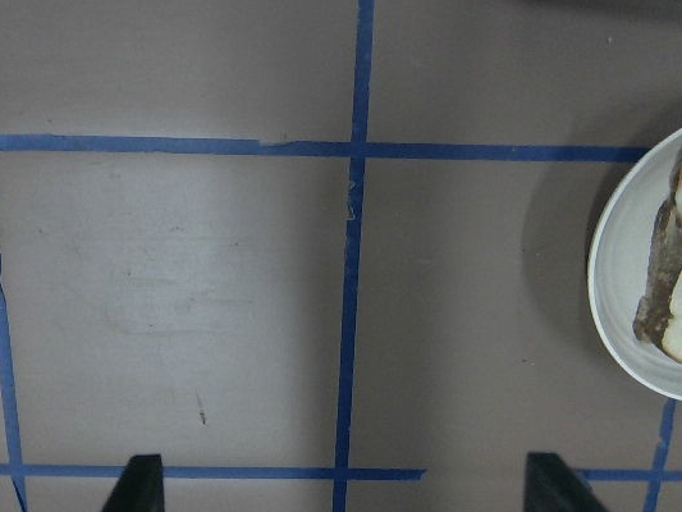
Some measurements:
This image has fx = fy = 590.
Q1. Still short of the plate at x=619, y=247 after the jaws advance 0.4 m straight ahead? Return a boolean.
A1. false

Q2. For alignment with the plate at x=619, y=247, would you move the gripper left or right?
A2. right

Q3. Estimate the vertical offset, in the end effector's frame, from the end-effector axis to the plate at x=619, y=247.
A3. up: 0.036 m

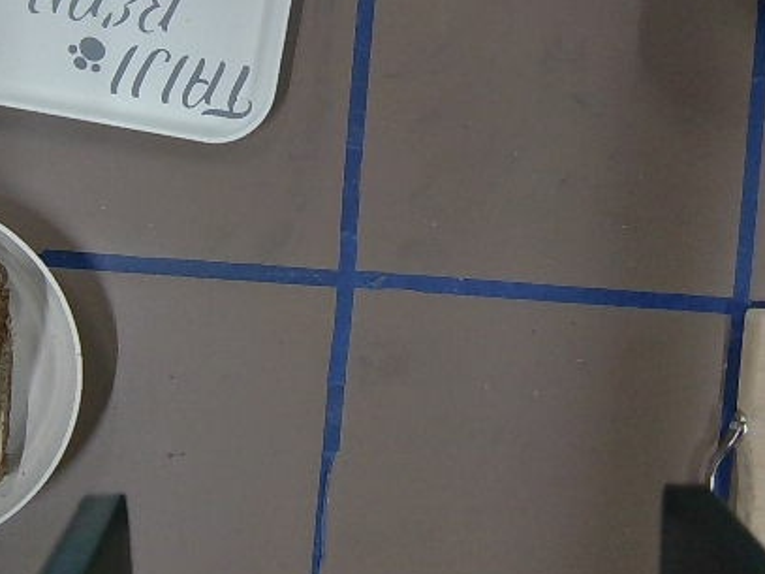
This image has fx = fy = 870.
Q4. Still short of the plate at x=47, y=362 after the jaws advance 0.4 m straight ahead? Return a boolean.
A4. false

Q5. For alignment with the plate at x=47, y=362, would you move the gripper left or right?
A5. left

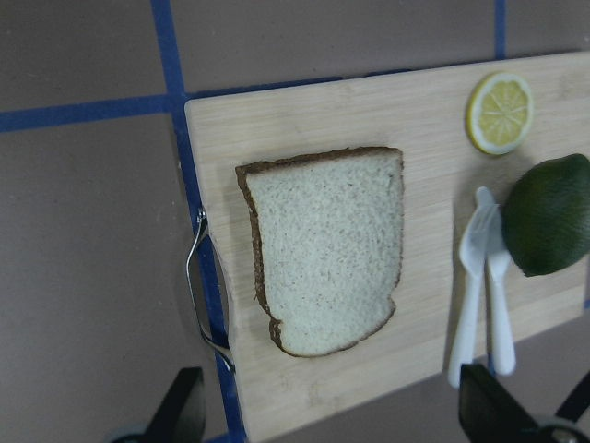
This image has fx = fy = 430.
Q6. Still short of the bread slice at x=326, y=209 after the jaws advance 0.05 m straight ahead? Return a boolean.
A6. true

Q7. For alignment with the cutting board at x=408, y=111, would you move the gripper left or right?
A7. right

